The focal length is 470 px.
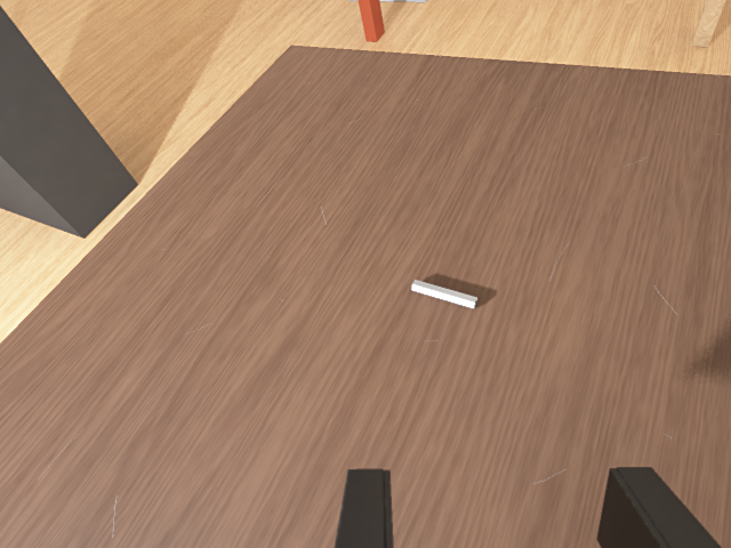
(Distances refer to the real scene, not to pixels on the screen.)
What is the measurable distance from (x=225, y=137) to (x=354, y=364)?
0.680 feet

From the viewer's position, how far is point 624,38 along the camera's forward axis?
58.40 inches

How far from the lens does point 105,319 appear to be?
251 mm

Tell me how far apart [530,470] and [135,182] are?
5.268 feet

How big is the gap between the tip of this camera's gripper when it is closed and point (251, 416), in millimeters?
119

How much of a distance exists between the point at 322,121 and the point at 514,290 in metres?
0.182

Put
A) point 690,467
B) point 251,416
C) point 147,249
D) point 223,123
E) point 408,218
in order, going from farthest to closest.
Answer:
point 223,123 > point 147,249 > point 408,218 > point 251,416 > point 690,467

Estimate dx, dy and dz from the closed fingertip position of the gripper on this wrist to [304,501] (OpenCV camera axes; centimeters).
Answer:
(-5.3, 3.0, 6.4)

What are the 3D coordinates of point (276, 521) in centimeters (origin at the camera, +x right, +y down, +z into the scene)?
(-3.2, 9.1, 17.4)

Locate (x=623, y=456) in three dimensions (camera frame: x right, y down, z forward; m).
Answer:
(0.089, 0.063, 0.164)

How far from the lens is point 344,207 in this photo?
26.6 cm

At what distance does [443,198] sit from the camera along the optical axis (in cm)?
25.5

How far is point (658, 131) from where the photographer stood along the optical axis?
0.253m

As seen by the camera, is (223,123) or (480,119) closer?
(480,119)

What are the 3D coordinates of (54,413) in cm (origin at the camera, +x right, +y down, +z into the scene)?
(-14.5, 6.5, 22.1)

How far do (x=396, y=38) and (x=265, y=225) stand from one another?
1730 mm

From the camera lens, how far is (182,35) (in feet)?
7.117

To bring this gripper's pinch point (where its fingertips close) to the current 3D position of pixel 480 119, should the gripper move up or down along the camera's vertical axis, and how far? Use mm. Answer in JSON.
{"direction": "up", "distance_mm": 149}

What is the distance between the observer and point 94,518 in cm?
18.8

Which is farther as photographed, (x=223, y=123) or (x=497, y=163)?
(x=223, y=123)

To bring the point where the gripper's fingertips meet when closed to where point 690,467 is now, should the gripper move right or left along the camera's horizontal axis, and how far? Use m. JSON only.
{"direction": "right", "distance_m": 0.077}

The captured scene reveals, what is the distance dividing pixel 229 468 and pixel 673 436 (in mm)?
164

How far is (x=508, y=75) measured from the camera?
1.015ft

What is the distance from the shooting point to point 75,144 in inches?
52.05

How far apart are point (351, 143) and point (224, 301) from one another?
0.129m

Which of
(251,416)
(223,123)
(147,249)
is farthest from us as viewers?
(223,123)

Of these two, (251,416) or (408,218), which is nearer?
(251,416)
